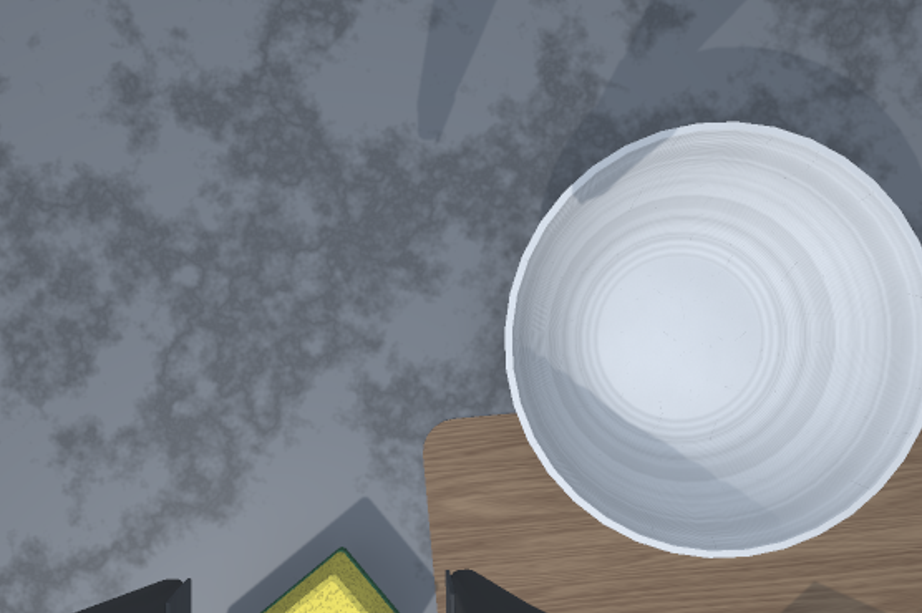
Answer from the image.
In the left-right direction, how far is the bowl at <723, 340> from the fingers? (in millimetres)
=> Right 175 mm.
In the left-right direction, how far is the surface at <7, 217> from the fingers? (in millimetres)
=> Left 171 mm.
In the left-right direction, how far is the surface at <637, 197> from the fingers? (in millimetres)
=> Right 127 mm.
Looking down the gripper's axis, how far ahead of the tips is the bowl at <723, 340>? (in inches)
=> 6.2 in.
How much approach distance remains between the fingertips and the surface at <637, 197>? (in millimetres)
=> 138 mm.
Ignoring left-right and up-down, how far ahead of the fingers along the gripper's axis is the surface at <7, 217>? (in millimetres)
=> 170 mm.
